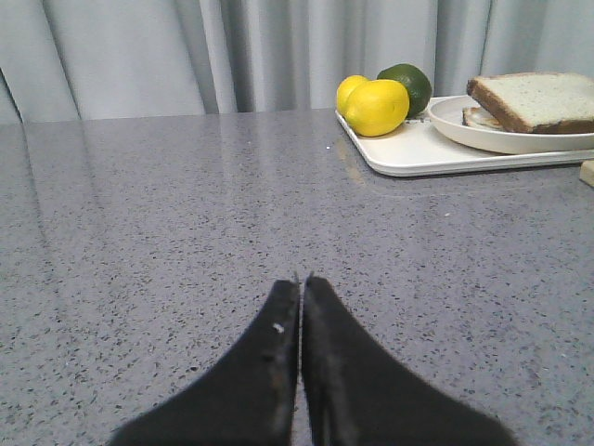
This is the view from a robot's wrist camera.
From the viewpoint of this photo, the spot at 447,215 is 34 cm away.
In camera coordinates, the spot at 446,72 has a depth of 71 cm.
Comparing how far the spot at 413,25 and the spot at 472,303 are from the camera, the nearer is the spot at 472,303.
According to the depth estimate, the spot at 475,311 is 24 cm from the camera.
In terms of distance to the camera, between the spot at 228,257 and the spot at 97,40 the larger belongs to the spot at 97,40.
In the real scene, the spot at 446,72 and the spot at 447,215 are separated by 44 cm, point to point.
